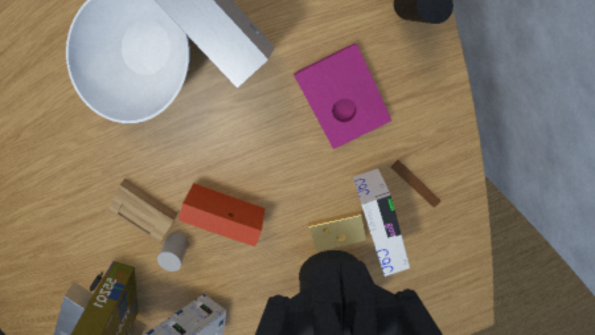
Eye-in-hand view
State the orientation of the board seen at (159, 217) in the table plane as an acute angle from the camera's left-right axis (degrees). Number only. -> 36
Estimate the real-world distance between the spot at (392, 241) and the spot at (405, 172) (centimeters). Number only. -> 8
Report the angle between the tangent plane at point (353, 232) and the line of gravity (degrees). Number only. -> 90
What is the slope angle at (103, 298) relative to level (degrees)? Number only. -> 90
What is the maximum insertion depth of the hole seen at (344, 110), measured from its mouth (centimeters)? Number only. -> 1
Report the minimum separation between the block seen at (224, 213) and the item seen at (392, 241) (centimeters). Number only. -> 11
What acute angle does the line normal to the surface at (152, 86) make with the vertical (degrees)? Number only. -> 48
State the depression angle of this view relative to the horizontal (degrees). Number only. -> 65
